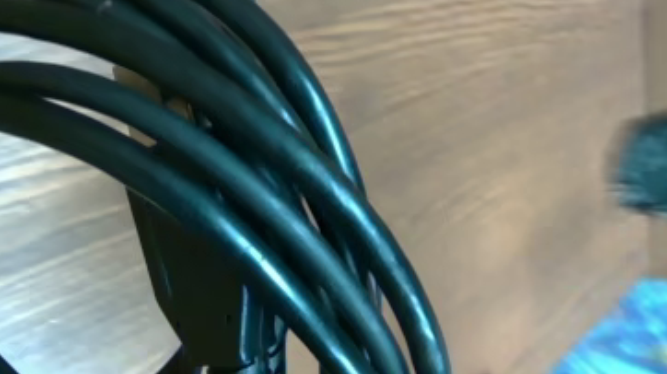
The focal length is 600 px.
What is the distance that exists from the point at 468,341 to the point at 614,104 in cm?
36.8

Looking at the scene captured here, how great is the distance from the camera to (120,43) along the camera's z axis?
7.7 cm

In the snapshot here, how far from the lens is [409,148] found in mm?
492

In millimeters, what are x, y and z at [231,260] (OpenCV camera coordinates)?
(-14, 10, 80)

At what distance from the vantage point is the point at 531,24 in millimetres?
610

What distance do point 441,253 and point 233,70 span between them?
18.52 inches

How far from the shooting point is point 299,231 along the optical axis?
0.082 meters

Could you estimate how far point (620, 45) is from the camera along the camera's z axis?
29.74 inches

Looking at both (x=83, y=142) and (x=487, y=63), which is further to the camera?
(x=487, y=63)

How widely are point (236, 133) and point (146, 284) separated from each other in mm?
278

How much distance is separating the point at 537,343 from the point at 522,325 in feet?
0.142

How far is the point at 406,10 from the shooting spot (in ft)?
1.567

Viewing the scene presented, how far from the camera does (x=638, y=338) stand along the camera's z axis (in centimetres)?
94.9

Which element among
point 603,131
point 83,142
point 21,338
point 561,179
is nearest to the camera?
point 83,142

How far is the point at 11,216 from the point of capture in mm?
280

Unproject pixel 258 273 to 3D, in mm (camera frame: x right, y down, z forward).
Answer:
(-10, 12, 80)

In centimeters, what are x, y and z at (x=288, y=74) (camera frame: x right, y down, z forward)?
(-0.7, -1.7, 8.9)

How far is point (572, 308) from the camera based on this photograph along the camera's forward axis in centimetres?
72.4

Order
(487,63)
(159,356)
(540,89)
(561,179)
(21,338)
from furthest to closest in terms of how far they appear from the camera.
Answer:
(561,179) > (540,89) > (487,63) > (159,356) > (21,338)

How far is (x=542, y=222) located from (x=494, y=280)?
102mm

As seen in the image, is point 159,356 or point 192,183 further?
point 159,356

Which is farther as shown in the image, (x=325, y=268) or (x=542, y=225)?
(x=542, y=225)

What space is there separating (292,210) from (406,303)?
24 millimetres
